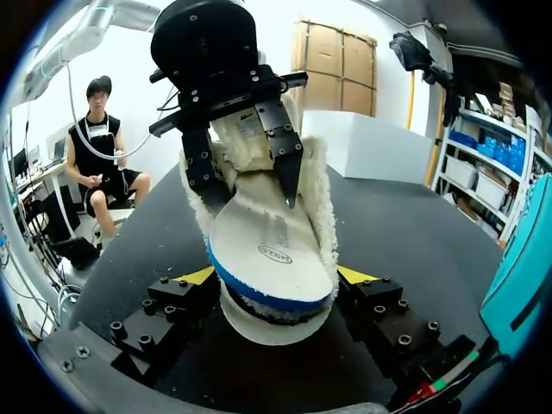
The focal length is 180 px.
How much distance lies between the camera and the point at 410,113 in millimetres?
1005

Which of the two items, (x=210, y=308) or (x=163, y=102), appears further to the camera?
(x=163, y=102)

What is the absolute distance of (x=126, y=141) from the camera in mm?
1216

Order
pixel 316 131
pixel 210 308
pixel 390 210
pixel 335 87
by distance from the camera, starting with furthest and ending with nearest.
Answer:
pixel 335 87, pixel 316 131, pixel 390 210, pixel 210 308

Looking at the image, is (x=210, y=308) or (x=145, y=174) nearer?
(x=210, y=308)

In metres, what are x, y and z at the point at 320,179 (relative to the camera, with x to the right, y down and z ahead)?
(0.030, -0.017, 0.121)

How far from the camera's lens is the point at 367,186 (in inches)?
13.42

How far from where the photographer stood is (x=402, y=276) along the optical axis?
0.134m

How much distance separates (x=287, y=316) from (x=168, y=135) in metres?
1.695

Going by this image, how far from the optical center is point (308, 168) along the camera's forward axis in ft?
0.408

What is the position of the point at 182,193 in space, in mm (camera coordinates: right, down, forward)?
(-145, -17, 256)

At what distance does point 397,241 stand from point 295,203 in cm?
15.4

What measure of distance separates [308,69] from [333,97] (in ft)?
1.026

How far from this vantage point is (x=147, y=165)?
1.382 meters

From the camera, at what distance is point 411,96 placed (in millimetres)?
937

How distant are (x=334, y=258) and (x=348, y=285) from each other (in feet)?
0.061

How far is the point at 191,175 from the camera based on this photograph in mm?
118

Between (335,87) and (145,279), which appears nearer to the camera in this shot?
(145,279)

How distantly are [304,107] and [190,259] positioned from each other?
4.721 feet

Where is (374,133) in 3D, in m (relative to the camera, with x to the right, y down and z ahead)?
(0.212, -0.153, 0.329)

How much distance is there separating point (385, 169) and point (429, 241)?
9.63 inches

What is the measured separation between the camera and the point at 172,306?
6.3cm

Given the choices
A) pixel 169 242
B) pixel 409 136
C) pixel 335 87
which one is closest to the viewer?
pixel 169 242
